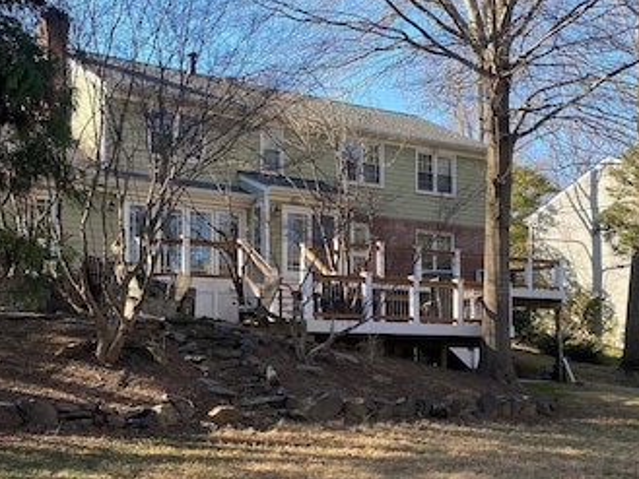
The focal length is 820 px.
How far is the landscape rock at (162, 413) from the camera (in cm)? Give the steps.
Opposite edges: (147, 418), (182, 418)
Actual size ≈ 34.6 cm
Size in pixels = 182 - 147 = 35 px
Distance = focal length × actual size / size in pixels = 820 × 34.6 / 35 = 810.6 cm
